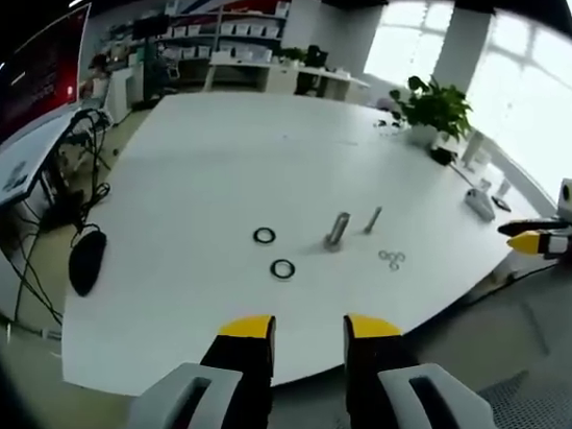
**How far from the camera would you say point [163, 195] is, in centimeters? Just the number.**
38.1

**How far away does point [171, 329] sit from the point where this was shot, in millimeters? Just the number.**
217

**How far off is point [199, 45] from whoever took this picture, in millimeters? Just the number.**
3442

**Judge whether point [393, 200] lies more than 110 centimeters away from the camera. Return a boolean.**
false

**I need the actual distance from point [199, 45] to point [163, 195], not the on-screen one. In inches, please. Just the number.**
196.9

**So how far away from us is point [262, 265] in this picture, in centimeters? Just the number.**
31.0

